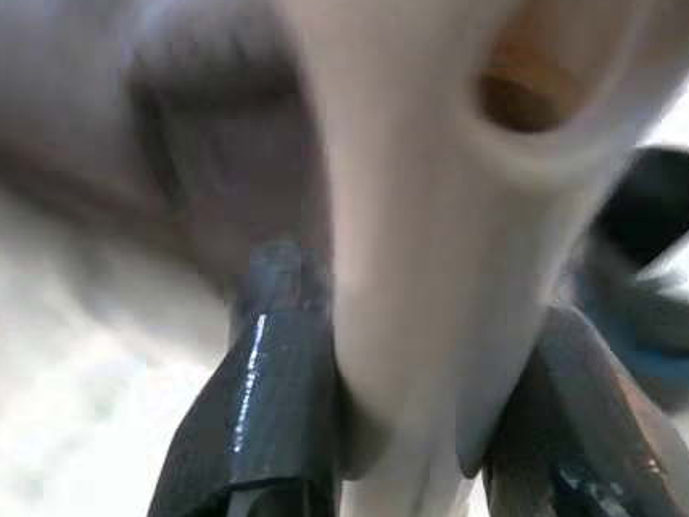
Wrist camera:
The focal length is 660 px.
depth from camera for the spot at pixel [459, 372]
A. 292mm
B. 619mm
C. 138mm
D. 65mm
D. 65mm
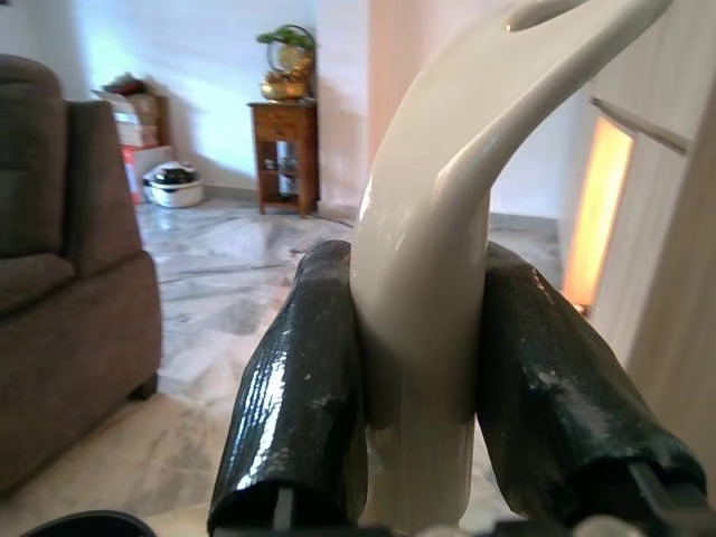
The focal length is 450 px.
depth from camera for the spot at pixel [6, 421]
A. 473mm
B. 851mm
B. 851mm
